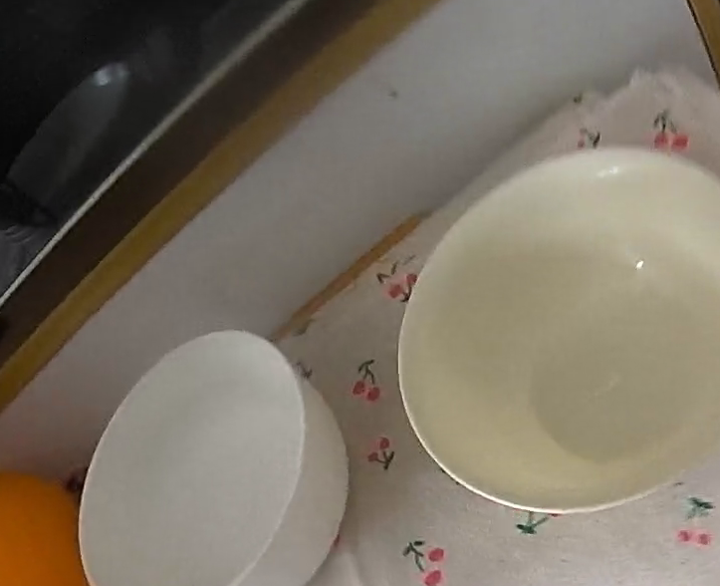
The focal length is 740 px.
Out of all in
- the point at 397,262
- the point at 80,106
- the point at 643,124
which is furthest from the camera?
the point at 397,262

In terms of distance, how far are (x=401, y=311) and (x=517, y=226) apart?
0.196ft

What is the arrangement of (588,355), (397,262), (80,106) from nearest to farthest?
(80,106) < (588,355) < (397,262)

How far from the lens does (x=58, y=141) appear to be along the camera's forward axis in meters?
0.20

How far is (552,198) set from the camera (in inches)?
9.83

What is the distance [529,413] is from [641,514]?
0.170 feet

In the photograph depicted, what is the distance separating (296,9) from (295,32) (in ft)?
0.27

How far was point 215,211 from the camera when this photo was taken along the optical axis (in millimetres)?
277

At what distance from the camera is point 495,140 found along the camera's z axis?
29.2cm

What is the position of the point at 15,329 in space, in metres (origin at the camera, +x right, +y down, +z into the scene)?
(-0.153, 0.012, 0.309)

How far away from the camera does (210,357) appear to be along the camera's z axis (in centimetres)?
26.9

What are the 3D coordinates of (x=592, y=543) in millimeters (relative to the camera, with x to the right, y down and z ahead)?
(68, 68, 196)

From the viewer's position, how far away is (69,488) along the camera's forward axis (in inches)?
12.67

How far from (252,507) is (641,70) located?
0.784ft

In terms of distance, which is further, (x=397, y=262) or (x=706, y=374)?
(x=397, y=262)

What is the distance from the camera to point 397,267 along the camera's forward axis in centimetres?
30.4

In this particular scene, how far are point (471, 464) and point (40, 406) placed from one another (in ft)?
0.65

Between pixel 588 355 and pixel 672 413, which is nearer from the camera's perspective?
pixel 672 413

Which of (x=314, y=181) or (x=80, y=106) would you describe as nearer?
(x=80, y=106)

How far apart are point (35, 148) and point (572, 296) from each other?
0.571 feet

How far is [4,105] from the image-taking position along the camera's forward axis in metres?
0.19

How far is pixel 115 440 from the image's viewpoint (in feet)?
0.88

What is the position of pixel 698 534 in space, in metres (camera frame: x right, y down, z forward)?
(0.093, 0.059, 0.178)
